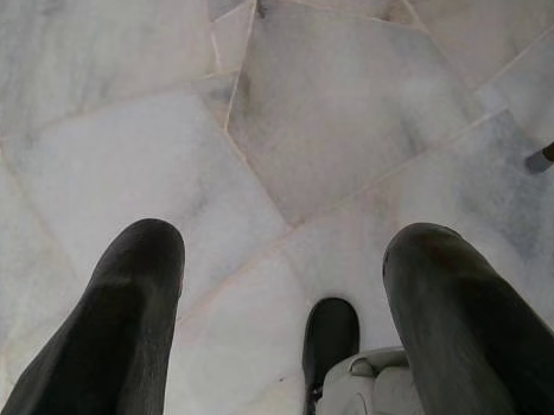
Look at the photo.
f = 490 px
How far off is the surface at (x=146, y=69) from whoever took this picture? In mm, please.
687 mm.
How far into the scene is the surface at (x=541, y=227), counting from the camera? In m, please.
The camera is 0.645 m from the surface at (x=541, y=227).
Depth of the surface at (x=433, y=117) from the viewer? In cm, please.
Roughly 66.8 cm.
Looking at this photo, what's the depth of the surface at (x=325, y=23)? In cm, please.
It's roughly 69.0 cm from the lens.
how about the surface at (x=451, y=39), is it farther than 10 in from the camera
yep
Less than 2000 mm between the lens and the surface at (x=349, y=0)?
yep
